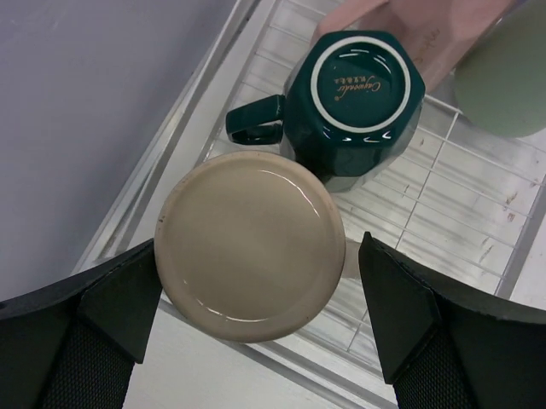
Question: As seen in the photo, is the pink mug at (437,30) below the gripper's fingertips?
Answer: no

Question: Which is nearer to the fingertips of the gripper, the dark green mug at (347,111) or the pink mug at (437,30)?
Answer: dark green mug

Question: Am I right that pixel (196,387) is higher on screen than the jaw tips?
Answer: no

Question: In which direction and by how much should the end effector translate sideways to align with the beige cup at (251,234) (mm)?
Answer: 2 left

